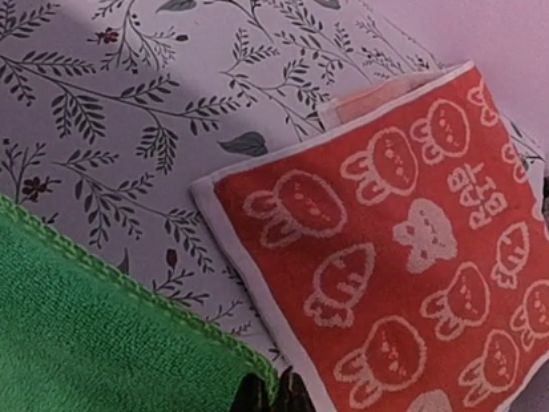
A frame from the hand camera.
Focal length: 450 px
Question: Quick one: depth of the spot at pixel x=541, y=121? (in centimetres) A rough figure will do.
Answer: 40 cm from the camera.

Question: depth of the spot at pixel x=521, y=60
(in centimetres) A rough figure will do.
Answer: Depth: 35 cm.

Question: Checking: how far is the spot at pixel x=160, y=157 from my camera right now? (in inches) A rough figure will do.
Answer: About 10 in.

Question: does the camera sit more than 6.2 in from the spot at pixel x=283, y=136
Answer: yes

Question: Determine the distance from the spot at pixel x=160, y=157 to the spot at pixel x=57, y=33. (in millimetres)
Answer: I get 109 mm.

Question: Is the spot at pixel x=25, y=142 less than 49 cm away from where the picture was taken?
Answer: yes

